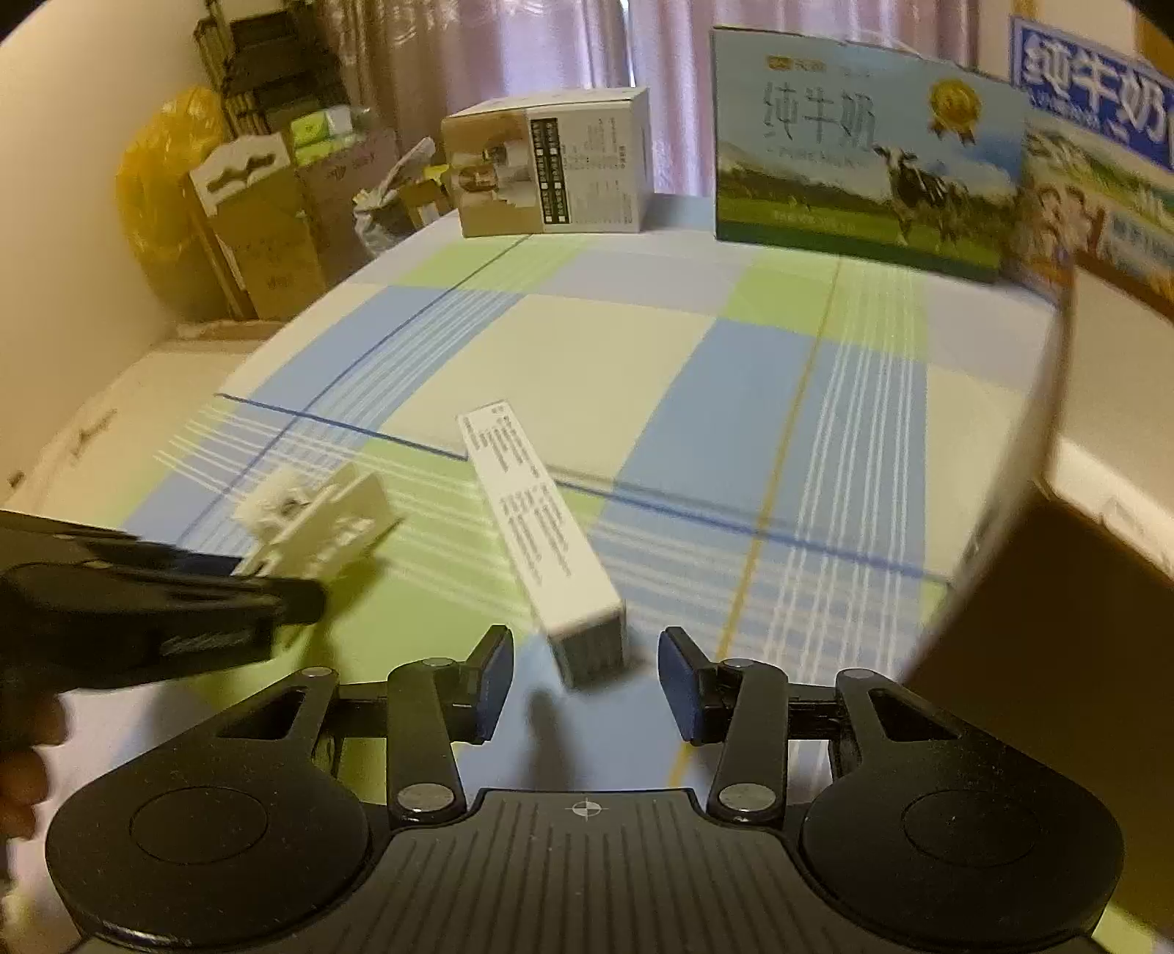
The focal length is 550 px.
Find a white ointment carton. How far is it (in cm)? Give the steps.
Position in the image: (543, 531)
Opposite edges: (510, 559), (580, 526)
Apparent size = √((580 - 510)² + (559 - 526)²) = 77 px
True size ≈ 2.7 cm
Depth = focal length · true size / apparent size = 550 · 2.7 / 77 = 19.3 cm
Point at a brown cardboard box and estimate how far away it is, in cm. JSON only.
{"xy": [1028, 624], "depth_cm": 8.7}
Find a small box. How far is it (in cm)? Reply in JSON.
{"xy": [551, 172], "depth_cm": 43.5}
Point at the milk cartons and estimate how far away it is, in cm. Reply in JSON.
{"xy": [866, 169], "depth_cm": 34.6}
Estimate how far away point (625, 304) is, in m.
0.37
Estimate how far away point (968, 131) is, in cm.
28.2
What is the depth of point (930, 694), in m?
0.12
